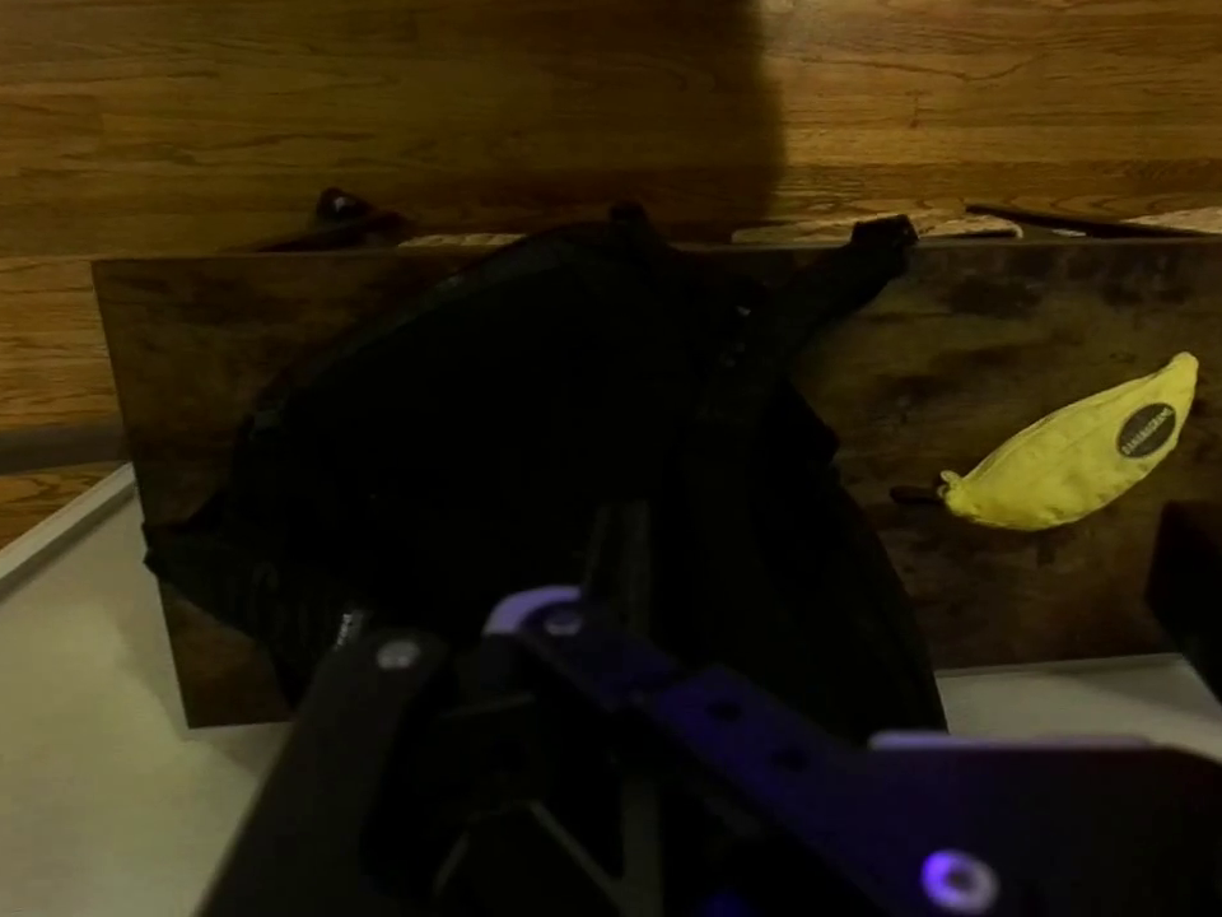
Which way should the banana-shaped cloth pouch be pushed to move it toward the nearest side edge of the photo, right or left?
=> right
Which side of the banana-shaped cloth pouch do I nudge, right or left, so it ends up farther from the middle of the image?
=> left
